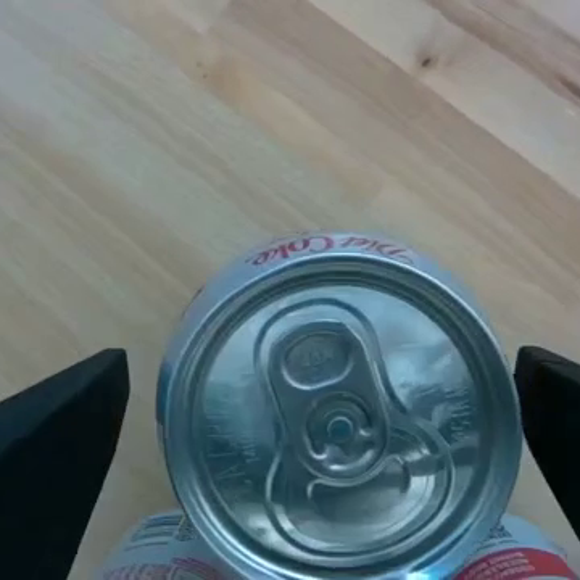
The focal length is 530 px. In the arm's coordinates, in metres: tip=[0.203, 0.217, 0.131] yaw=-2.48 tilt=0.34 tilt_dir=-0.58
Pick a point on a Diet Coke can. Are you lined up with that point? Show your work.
Diet Coke can: at (335, 422)
Spot straight below the gripper: (328, 379)
Offset right in the image ≈ 0.001 m
Offset up in the image ≈ -0.005 m
Image right, in the arm's axes = (cos(yaw), sin(yaw)) = (cos(-2.48), sin(-2.48)) = (-0.789, -0.614)
Image up, in the arm's axes = (-sin(yaw), cos(yaw)) = (0.614, -0.789)
Move = offset right × image right + offset up × image up = 0.001 × (-0.789, -0.614) + (-0.005) × (0.614, -0.789) = (-0.004, 0.003) m
Target = tip + move = (0.203, 0.217) + (-0.004, 0.003) = (0.199, 0.220) m
Distance to move = √((-0.004)² + 0.003²) = 0.005 m
Lined up (within 0.02 m)? 0.005 < 0.02, so yes
